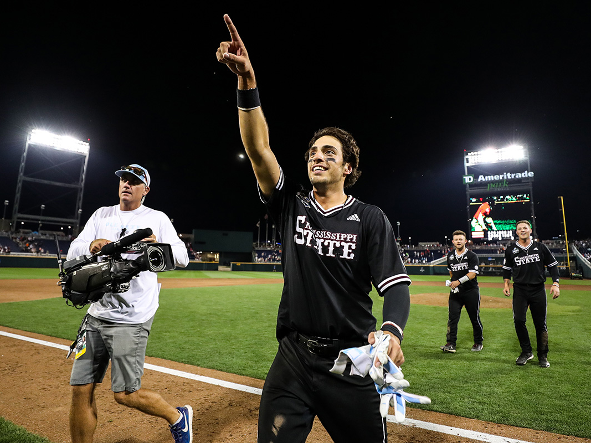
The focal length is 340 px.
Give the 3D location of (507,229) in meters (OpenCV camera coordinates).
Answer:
(26.08, 0.99, 41.45)

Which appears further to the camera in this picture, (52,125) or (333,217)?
(52,125)

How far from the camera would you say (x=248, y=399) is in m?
4.18

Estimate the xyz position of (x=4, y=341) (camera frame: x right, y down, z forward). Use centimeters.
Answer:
(-580, 241, 665)

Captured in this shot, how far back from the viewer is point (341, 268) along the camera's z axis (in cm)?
192

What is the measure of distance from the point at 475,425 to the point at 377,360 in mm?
3054

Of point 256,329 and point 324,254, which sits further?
point 256,329

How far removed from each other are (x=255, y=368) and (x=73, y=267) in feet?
12.2

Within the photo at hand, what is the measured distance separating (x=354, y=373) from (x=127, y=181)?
2.88 metres

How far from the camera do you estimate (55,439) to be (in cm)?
312

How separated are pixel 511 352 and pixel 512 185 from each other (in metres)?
44.5

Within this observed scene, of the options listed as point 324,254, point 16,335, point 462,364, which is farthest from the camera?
point 16,335

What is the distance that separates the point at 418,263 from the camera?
52771mm

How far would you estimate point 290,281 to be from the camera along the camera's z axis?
6.68ft

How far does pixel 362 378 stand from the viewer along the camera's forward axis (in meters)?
1.78

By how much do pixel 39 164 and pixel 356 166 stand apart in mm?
63060

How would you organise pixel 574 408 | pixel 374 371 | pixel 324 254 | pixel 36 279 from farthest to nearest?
pixel 36 279
pixel 574 408
pixel 324 254
pixel 374 371

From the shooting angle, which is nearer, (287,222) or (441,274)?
(287,222)

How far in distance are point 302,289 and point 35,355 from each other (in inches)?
249

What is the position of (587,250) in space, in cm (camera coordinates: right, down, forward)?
(3465, 345, 4001)

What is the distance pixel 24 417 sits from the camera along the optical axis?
354 centimetres

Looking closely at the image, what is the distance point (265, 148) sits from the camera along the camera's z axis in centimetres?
192

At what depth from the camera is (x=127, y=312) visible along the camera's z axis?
283 centimetres
